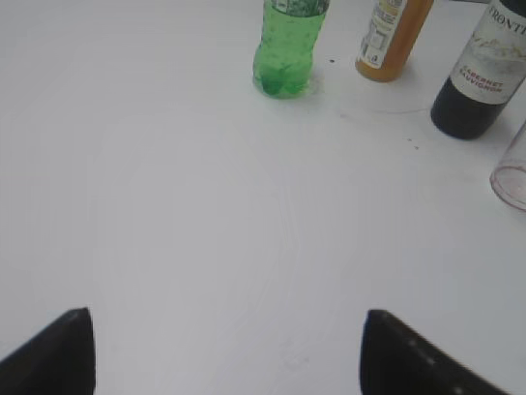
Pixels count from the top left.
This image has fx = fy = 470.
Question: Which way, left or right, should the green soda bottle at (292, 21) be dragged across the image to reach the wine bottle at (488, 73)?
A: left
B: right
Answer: B: right

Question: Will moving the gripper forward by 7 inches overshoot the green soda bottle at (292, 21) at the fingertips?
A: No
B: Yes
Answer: A: No

